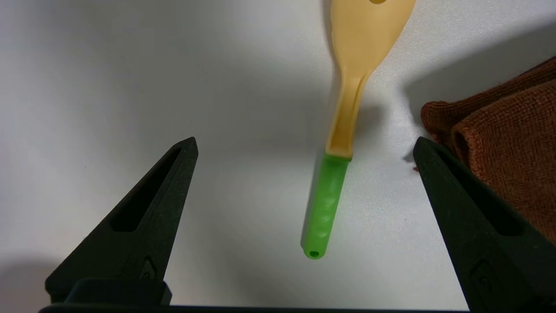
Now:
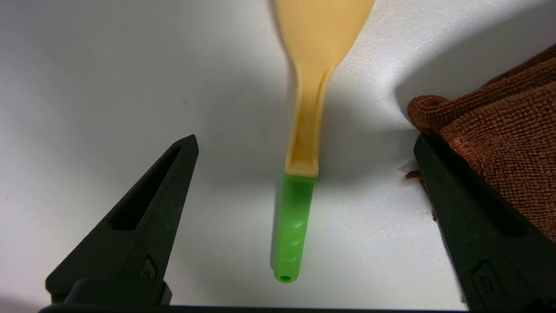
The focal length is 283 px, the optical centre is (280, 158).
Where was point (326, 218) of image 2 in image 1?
[352, 198]
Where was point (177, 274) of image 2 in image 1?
[216, 245]
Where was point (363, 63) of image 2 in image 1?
[391, 69]
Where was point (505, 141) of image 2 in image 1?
[503, 132]
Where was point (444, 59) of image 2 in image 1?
[454, 69]
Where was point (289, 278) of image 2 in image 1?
[318, 254]
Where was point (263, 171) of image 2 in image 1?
[303, 154]
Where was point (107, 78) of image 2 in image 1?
[188, 70]
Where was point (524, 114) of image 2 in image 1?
[518, 109]
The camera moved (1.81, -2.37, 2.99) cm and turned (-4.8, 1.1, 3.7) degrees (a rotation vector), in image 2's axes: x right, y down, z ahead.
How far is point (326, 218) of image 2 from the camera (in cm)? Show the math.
Match in image 1: (352, 198)
Lens distortion: small
Corrected for the turn = (352, 198) rotated by (4.8, -1.1, -3.7) degrees = (347, 169)
Parallax in y = 169 − 218 = -49 px
Pixels from centre = 169 − 158 = 11 px
Depth = (focal length × move down − pixels from centre × move ahead) ÷ parallax = (283 × (-2.37) − 11 × 2.99) ÷ (-49) = (-670.71 − 32.89) ÷ (-49) = -703.6 ÷ (-49) = 14.4 cm
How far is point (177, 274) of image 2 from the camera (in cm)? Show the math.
Match in image 1: (216, 245)
Lens distortion: small
Corrected for the turn = (216, 245) rotated by (4.8, -1.1, -3.7) degrees = (217, 224)
Parallax in y = 224 − 274 = -50 px
Pixels from centre = 224 − 158 = 66 px
Depth = (focal length × move down − pixels from centre × move ahead) ÷ parallax = (283 × (-2.37) − 66 × 2.99) ÷ (-50) = (-670.71 − 197.34) ÷ (-50) = -868.05 ÷ (-50) = 17.4 cm
